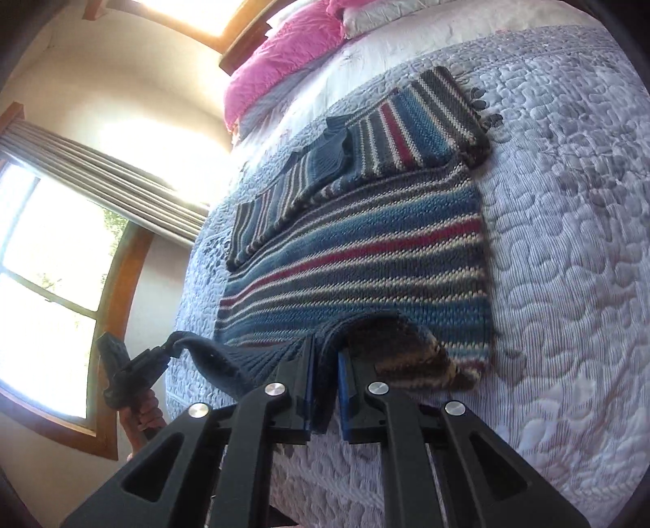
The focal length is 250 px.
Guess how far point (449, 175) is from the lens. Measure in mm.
215
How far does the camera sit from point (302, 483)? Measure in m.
0.215
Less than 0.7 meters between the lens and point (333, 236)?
yep
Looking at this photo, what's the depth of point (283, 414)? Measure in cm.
6.8
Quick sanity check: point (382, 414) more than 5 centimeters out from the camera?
yep
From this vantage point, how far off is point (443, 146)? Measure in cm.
22.3
